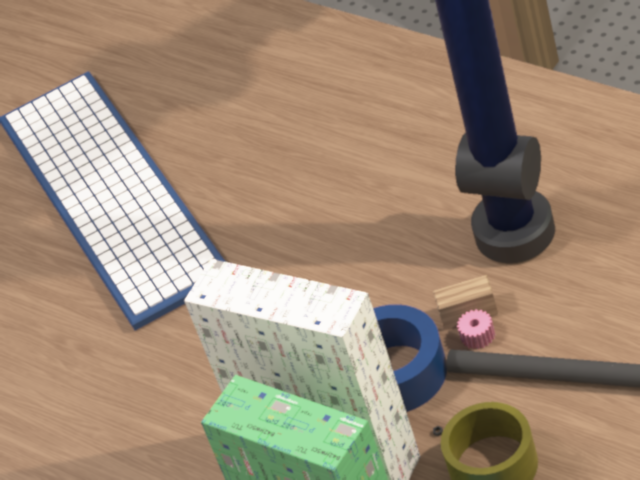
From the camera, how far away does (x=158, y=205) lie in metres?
2.726

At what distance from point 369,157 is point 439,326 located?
289 millimetres

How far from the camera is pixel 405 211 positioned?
2647 mm

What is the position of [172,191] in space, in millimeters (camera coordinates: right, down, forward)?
(-175, -58, 2737)

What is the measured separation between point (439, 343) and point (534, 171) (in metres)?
0.220

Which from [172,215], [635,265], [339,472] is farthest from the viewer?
[172,215]

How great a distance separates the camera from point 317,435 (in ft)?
7.121

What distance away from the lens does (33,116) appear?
288.2cm

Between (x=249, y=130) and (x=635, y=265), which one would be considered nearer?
(x=635, y=265)

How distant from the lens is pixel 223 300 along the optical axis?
88.58 inches

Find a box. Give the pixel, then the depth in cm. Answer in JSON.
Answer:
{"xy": [304, 348], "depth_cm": 222.9}

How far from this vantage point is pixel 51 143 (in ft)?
9.318

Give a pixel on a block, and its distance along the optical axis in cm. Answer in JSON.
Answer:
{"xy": [464, 300], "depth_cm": 248.4}

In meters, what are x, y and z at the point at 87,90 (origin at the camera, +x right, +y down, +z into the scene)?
(-0.292, -0.188, 2.893)

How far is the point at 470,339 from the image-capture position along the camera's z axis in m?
2.471

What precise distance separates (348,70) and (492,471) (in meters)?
0.700

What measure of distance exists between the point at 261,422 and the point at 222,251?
0.503m

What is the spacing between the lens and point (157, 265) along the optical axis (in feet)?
8.709

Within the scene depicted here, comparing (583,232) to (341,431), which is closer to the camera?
(341,431)
